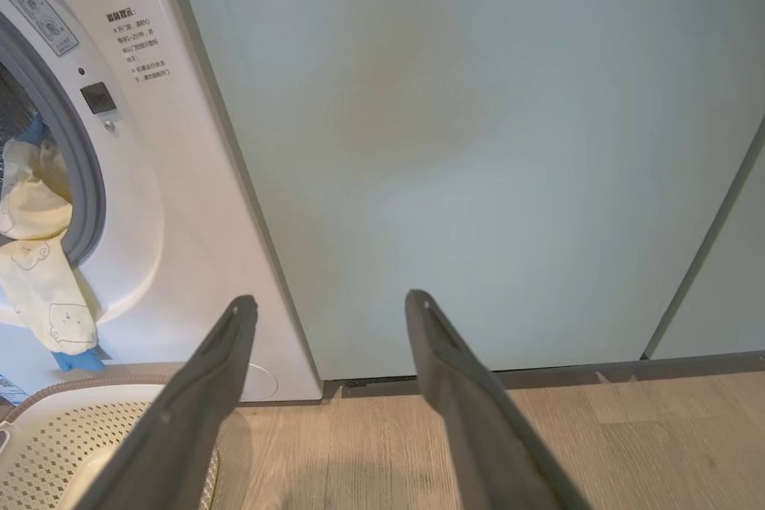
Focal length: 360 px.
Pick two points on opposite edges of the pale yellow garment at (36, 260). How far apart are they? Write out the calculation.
True size ≈ 27.6 cm
Edges: (13, 139), (53, 350)
Size in pixels = √((53 − 13)² + (350 − 139)²) = 215 px
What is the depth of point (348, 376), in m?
0.501
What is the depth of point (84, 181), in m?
0.351
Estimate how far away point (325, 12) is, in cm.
23.6
